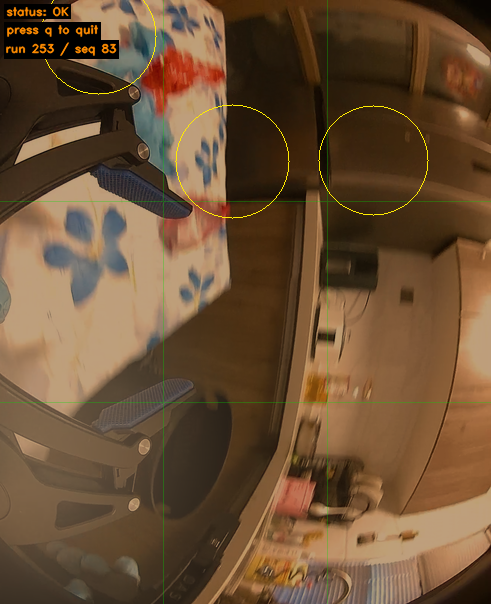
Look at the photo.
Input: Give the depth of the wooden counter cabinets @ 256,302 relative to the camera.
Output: about 82.7 cm
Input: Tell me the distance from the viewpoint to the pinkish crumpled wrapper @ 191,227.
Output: about 27.6 cm
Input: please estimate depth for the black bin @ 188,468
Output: about 32.2 cm
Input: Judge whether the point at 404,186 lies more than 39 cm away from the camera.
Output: yes
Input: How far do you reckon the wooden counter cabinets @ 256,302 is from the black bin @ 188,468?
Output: about 59.9 cm
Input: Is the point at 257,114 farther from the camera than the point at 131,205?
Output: yes
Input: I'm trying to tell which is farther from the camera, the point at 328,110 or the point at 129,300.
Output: the point at 328,110
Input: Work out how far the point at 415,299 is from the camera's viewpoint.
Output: about 110.9 cm
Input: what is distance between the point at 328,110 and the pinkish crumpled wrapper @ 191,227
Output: about 92.8 cm
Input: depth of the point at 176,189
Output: about 27.8 cm
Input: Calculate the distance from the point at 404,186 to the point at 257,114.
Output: about 70.8 cm
